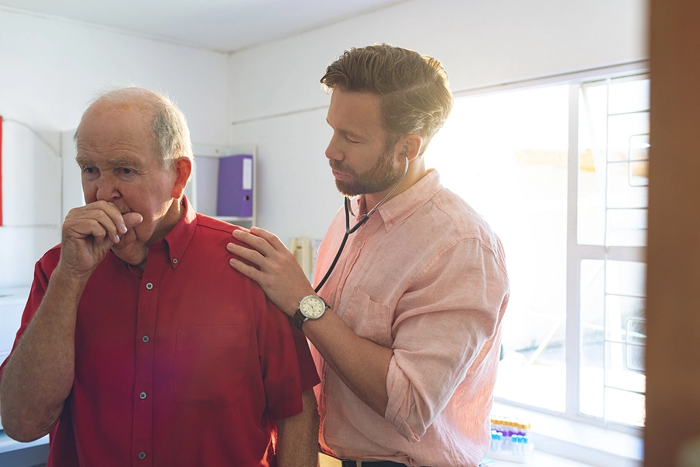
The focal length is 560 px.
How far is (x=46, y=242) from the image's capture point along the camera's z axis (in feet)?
12.2

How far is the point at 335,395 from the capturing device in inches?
57.1

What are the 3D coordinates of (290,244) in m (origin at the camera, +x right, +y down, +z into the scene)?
(-0.43, 0.08, 4.07)

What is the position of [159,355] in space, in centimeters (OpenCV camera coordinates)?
(-42, 27, 126)

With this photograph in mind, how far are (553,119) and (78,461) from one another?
4117 mm

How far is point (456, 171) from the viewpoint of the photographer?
3602 mm

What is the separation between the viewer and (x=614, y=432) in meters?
2.84

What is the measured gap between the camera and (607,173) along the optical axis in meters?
2.79

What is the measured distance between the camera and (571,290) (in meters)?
2.86

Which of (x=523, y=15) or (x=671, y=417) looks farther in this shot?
(x=523, y=15)

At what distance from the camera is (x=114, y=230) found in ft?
3.76

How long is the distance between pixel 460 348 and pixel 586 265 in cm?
317

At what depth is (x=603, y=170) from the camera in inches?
112

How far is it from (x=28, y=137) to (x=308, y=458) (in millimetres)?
3223

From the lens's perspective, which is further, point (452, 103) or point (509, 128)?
point (509, 128)

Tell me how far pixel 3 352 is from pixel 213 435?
2.40 meters

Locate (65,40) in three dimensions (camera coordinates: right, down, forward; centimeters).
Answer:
(-189, -128, 376)

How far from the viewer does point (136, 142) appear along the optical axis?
121cm

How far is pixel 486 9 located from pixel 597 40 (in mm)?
654

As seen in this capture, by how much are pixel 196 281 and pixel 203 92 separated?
137 inches

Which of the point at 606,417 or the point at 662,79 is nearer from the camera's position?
the point at 662,79

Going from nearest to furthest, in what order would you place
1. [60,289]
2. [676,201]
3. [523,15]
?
[676,201] < [60,289] < [523,15]

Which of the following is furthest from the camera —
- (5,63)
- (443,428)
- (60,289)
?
(5,63)
